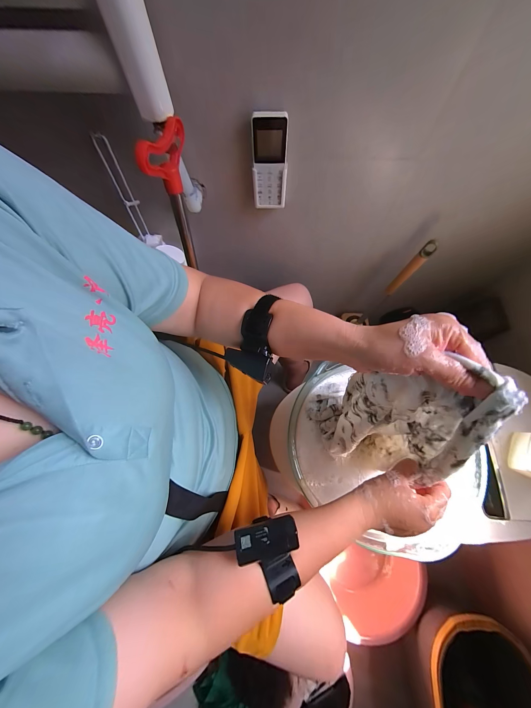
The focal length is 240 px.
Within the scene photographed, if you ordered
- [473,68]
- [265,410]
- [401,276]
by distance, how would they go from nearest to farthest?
[473,68], [401,276], [265,410]

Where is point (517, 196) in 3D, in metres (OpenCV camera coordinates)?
(0.491, -0.307, 0.473)

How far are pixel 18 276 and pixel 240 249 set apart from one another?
55.6cm

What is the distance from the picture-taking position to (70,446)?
176mm

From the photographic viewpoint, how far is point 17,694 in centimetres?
13.7

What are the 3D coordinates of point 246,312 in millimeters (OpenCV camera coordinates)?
(-24, -53, 307)

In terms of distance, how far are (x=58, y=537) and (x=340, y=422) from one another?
35.2cm

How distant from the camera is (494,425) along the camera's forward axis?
202 millimetres

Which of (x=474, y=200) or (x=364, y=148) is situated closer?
(x=364, y=148)

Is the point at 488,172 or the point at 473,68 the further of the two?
the point at 488,172

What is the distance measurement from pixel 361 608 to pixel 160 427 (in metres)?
1.001

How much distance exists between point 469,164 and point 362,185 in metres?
0.183

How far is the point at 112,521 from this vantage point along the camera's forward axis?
7.50 inches

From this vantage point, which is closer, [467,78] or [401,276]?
[467,78]

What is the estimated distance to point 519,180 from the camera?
45.3cm

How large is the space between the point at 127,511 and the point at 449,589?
1272mm

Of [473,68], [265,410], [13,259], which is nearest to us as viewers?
[13,259]

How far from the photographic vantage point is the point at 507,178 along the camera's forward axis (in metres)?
0.453

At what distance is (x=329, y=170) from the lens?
43.9 centimetres

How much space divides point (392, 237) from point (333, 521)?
1.980ft

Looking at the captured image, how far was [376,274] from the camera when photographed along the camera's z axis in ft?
2.284

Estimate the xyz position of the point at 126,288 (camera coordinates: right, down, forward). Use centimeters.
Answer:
(-13.8, -6.5, 24.1)

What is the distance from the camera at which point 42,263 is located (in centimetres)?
17.3
